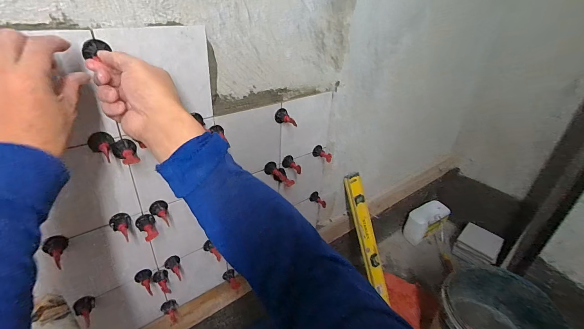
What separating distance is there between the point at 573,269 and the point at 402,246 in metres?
0.646

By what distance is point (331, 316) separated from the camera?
0.314 m

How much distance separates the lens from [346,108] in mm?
783

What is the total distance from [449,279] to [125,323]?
41.54 inches

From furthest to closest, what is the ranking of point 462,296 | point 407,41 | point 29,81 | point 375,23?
point 462,296 → point 407,41 → point 375,23 → point 29,81

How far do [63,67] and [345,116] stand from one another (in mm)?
607

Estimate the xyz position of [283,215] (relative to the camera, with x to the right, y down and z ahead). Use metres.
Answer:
(-0.010, 0.059, 0.344)

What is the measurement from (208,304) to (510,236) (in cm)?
125.5

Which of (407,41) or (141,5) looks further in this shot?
(407,41)

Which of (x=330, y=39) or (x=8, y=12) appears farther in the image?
(x=330, y=39)

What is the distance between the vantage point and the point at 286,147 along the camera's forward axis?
67.8cm

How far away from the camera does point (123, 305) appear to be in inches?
23.55

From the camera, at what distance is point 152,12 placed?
0.415 meters

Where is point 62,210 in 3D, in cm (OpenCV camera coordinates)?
(-34.3, 6.9, 44.1)

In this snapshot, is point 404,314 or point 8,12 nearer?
point 8,12

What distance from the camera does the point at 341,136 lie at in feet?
2.724

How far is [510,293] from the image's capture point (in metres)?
0.941

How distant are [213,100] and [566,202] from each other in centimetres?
111.6

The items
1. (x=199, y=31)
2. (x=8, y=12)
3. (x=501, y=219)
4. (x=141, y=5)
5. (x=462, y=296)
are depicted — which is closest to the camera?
(x=8, y=12)

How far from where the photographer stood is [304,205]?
0.852m

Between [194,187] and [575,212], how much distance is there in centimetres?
116.9

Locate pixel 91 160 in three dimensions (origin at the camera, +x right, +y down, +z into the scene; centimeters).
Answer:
(-29.6, -0.6, 43.5)

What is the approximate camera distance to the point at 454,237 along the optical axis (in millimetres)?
1419
